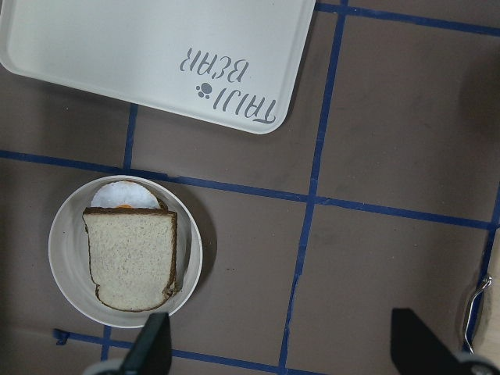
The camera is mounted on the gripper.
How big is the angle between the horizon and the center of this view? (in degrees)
about 84 deg

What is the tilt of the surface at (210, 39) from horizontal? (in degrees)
about 1 deg

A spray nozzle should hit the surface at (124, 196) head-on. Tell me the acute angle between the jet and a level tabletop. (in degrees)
about 87 deg

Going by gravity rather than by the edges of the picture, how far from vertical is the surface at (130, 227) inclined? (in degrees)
about 76 deg

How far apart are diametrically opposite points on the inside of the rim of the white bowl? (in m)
about 0.192 m

